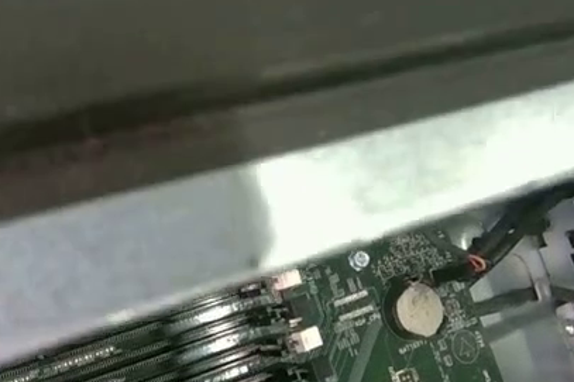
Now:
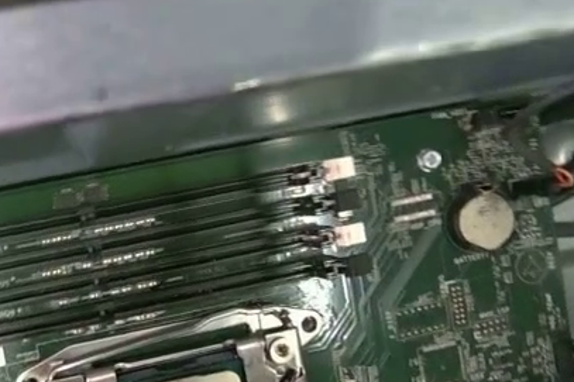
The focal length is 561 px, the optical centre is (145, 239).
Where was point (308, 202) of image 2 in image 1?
[261, 313]
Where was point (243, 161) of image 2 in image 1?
hidden
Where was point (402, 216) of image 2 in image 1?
[346, 314]
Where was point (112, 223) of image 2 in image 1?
[71, 357]
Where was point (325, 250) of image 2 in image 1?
[284, 358]
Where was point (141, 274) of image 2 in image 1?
out of view
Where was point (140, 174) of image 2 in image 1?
hidden
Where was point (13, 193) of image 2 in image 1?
out of view
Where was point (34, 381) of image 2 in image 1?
out of view
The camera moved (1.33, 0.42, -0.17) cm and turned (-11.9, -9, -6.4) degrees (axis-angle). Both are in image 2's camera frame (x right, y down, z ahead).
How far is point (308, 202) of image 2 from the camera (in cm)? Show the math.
Same point in image 1: (261, 313)
Lens distortion: small
Without the rotation = (261, 313) rotated by (11.9, 9, 6.4) degrees = (353, 215)
Shift in x = 353 - 308 = 45 px
Pixels from centre = 353 - 145 = 208 px
Depth = (focal length * move right - pixels from centre * move ahead) / shift = (561 * 1.33 - 208 * (-0.17)) / 45 = (746.13 - (-35.36)) / 45 = 781.49 / 45 = 17.4 cm
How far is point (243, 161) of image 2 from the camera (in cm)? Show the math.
Same point in image 1: hidden, so can't triangulate
Estimated depth ≈ 18.4 cm
